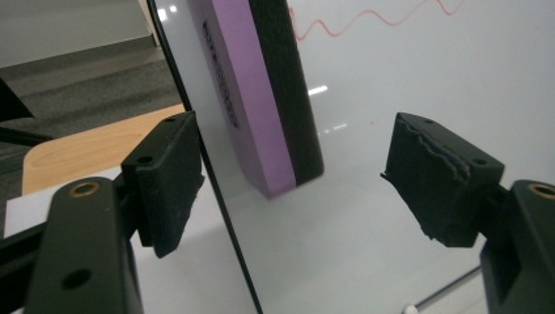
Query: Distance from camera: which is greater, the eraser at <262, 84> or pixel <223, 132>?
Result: Pixel <223, 132>
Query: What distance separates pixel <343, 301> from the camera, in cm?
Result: 21.2 cm
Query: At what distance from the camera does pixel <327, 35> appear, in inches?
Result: 6.6 in
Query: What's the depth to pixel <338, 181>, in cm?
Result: 19.0 cm
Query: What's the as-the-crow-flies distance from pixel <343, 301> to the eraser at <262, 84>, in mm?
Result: 179 mm
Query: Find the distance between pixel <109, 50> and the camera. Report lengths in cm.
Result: 149.2 cm
